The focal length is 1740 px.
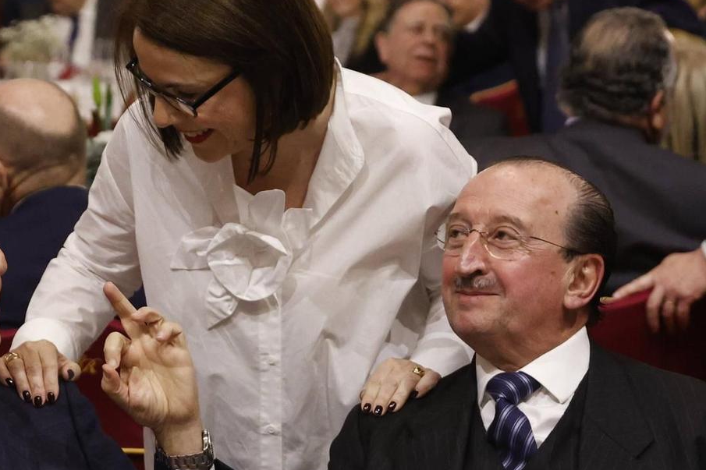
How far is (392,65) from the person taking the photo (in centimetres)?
612

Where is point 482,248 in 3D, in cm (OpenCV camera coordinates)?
(19, 2, 248)

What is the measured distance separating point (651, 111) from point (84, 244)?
1570 millimetres

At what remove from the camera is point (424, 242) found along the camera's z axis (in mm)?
2616

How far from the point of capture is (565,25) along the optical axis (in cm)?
573

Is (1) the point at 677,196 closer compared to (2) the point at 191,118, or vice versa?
(2) the point at 191,118

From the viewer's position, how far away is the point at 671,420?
2437 mm

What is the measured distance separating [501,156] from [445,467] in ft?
4.67

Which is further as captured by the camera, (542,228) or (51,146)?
(51,146)

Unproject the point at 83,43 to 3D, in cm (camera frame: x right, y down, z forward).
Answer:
(-130, -92, 839)

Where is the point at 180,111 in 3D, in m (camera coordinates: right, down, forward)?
(-0.23, -0.16, 2.31)

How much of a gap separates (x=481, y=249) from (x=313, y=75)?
355 mm

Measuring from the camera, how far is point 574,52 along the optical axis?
390 centimetres

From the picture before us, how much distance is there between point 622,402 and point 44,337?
83cm

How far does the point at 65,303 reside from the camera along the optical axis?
2640 millimetres

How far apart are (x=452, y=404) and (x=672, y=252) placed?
1.36 m

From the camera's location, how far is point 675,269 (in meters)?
3.44

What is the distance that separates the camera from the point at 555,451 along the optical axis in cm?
243

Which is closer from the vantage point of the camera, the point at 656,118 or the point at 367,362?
the point at 367,362

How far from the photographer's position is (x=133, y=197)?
103 inches

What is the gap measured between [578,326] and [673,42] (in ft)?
5.31
